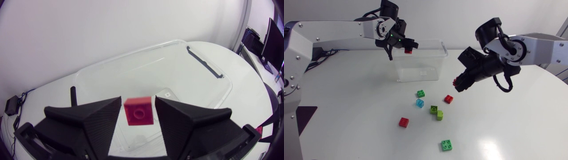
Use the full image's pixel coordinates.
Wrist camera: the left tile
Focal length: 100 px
Confirm or deny: the red brick at <140, 112> is wider than 6 cm.
Answer:
No.
